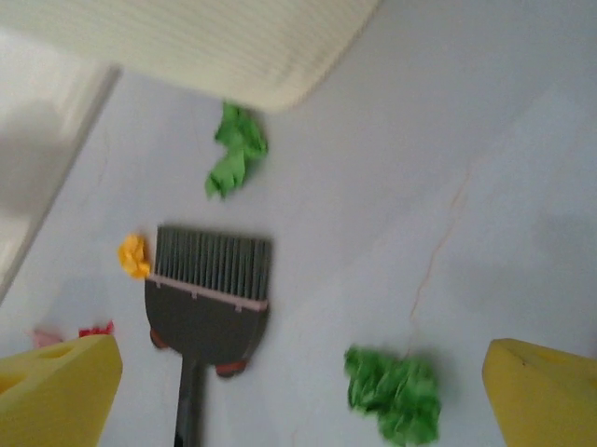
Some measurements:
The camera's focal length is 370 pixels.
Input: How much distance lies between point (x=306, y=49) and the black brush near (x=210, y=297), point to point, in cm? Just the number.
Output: 21
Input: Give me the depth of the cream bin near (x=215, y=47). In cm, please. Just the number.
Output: 20
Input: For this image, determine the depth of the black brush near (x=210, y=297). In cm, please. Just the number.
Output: 32
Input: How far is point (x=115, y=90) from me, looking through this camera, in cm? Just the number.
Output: 45
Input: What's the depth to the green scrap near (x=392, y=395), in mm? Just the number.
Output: 221
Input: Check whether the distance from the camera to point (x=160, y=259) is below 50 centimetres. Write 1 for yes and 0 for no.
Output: 1
